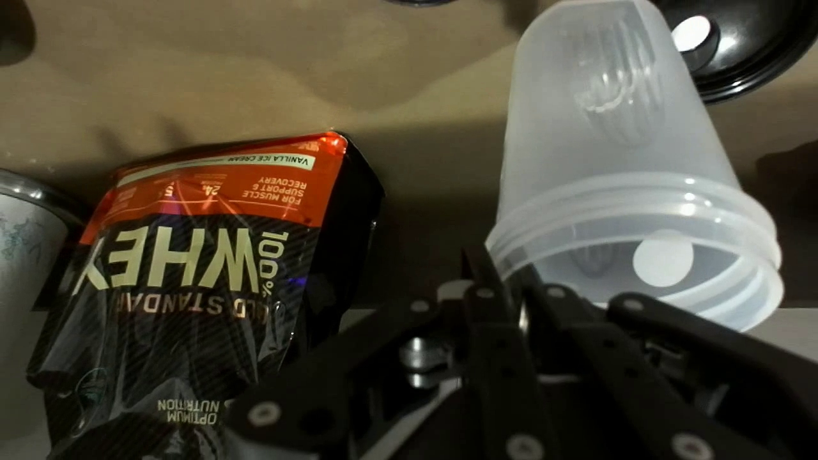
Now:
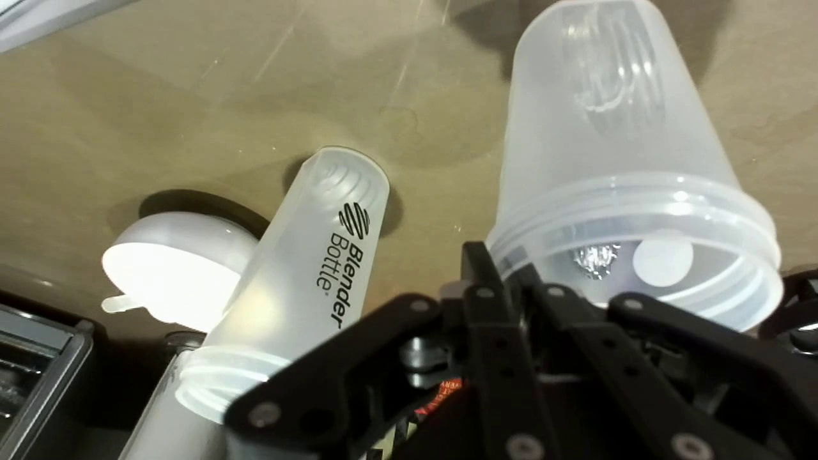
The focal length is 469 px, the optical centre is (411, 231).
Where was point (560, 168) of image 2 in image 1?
moved
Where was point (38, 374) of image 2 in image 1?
out of view
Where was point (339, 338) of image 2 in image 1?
on the gripper
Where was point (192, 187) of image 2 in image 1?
out of view
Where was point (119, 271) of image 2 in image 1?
out of view
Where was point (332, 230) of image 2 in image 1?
out of view
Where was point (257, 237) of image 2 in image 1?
out of view
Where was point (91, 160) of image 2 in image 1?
out of view
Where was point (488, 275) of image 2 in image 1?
on the gripper
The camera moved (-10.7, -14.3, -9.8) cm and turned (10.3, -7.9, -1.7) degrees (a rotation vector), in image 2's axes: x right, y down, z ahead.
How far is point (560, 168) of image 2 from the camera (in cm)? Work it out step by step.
In image 1: it moved, so can't triangulate
Depth by eye ≈ 15.8 cm
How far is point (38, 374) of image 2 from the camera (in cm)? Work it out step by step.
In image 1: out of view, so can't triangulate
Depth by eye ≈ 71.5 cm
